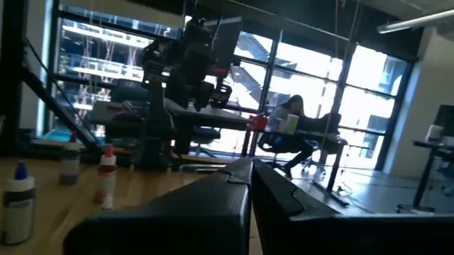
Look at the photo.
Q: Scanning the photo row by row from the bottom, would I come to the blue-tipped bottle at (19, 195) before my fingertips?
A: yes
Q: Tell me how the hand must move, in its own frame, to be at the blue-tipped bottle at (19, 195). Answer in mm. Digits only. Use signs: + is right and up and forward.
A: (-309, -146, +169)
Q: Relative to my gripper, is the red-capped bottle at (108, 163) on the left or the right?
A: left
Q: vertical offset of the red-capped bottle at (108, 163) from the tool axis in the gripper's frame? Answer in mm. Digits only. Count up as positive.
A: -180
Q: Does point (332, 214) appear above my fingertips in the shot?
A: no
